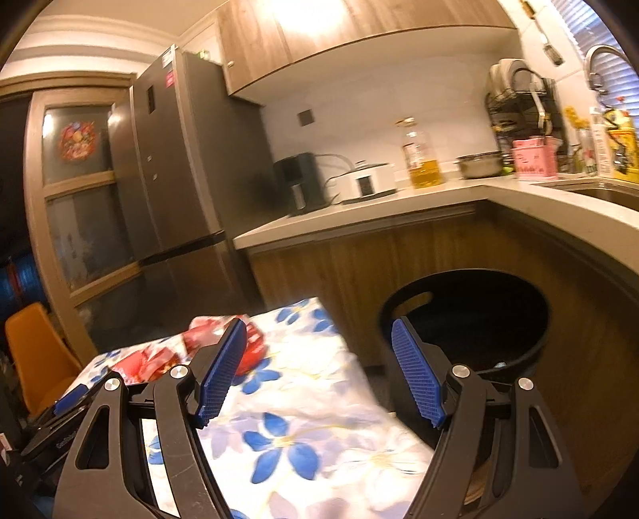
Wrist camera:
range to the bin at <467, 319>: 34.4cm
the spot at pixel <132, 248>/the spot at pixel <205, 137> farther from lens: the spot at pixel <132, 248>
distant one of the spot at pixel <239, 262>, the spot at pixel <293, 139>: the spot at pixel <293, 139>
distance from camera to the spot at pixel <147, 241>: 106.5cm
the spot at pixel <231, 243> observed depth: 100.3cm
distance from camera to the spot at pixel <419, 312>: 36.4cm
